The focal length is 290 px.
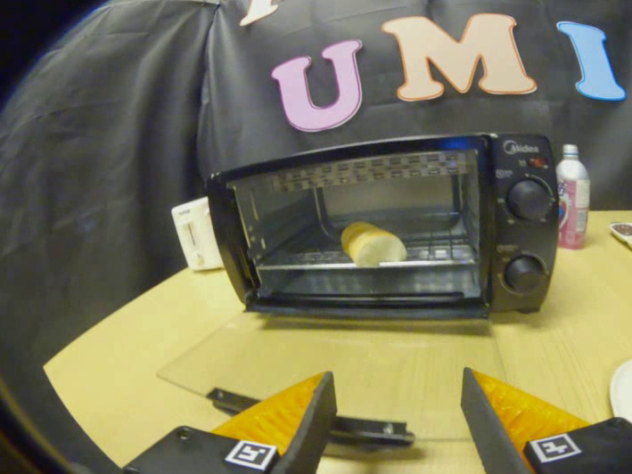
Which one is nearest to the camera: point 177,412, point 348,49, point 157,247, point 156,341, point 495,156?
point 495,156

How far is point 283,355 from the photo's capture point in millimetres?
271

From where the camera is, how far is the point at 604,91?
1.151ft

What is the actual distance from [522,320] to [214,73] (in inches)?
45.86

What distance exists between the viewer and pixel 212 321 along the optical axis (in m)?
0.38

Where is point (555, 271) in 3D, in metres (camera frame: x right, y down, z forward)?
(0.310, 0.047, 0.286)

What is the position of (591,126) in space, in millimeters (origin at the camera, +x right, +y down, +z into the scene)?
(613, -339, 413)

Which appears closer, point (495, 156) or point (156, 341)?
point (495, 156)

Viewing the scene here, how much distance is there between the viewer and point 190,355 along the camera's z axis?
0.30m

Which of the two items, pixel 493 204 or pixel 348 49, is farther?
pixel 348 49

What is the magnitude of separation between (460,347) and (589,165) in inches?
25.50

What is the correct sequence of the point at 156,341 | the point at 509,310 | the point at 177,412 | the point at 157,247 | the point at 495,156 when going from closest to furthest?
the point at 495,156
the point at 177,412
the point at 509,310
the point at 156,341
the point at 157,247

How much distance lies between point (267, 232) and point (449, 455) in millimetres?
313

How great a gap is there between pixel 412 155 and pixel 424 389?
214mm

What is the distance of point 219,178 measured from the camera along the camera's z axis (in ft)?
0.97

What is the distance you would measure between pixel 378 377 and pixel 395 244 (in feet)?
0.46

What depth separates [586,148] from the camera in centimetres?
44.0

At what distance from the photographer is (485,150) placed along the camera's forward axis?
18.7cm

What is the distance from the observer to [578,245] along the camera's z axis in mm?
321

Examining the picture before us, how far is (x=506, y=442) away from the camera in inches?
2.10

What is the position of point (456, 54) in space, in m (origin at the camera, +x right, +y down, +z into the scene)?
(0.284, -0.517, 0.508)

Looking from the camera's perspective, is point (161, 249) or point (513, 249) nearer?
point (513, 249)

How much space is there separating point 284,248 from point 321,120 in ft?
1.71
